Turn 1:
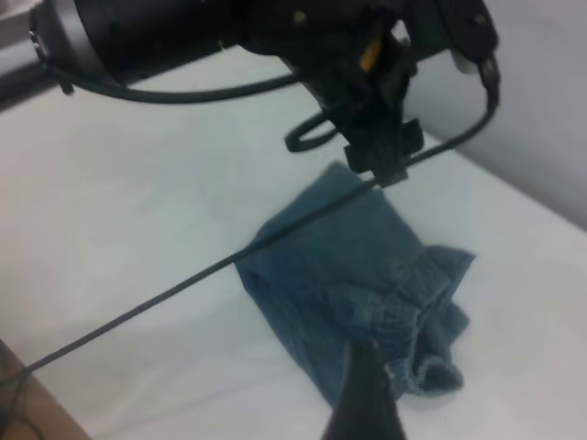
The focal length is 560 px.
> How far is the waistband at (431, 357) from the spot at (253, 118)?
17.1 inches.
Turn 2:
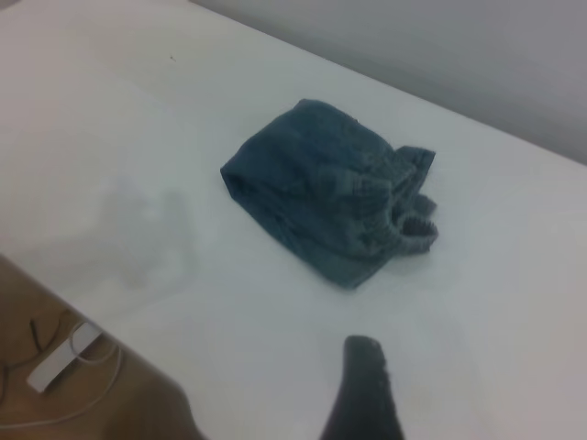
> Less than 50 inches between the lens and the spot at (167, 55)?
Yep.
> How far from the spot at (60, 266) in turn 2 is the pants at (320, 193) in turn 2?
12.8 inches.
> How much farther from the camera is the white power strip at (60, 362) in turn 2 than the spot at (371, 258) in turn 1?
32.8 inches.
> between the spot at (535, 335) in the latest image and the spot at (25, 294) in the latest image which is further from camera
The spot at (25, 294) in the latest image.
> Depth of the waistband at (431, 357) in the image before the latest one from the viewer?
22.6 inches.
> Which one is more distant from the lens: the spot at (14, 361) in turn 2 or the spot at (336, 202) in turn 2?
The spot at (14, 361) in turn 2.
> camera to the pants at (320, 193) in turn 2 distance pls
26.6 inches.
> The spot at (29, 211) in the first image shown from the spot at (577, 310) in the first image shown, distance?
28.0 inches.
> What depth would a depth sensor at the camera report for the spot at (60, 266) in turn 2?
26.6 inches.
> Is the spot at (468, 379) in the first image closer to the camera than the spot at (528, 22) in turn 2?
Yep.
